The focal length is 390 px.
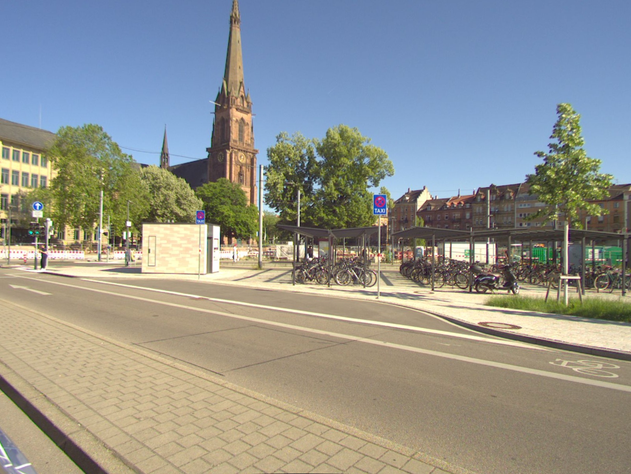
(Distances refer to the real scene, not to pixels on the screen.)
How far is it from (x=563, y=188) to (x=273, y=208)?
53.2 meters

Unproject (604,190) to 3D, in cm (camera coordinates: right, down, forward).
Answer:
(790, -124, 1104)

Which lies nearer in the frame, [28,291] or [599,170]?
[599,170]

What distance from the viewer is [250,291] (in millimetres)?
14304

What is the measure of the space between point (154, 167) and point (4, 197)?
90.4 feet

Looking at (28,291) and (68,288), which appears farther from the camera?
(68,288)

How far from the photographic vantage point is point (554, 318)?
9.50 m

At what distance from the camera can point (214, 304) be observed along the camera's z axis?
1107cm

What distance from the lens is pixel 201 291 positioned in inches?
554

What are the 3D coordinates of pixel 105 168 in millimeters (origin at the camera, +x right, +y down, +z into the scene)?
(-33212, -10484, 61200)

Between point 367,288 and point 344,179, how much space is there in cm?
4350

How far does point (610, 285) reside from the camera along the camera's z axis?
17645mm

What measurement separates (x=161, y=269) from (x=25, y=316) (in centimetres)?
1508

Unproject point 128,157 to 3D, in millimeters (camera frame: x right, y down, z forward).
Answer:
(-31534, -13007, 65314)

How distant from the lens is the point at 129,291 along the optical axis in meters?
14.1

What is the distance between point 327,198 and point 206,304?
4852cm

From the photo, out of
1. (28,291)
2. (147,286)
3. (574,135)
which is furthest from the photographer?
(147,286)

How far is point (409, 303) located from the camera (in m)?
11.6

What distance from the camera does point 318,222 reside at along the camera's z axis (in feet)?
211

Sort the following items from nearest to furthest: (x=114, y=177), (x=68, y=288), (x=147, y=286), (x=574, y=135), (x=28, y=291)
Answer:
(x=574, y=135) < (x=28, y=291) < (x=68, y=288) < (x=147, y=286) < (x=114, y=177)

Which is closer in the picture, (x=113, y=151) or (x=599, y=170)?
(x=599, y=170)

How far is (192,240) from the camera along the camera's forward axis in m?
21.9

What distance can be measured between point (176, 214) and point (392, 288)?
66.0 meters
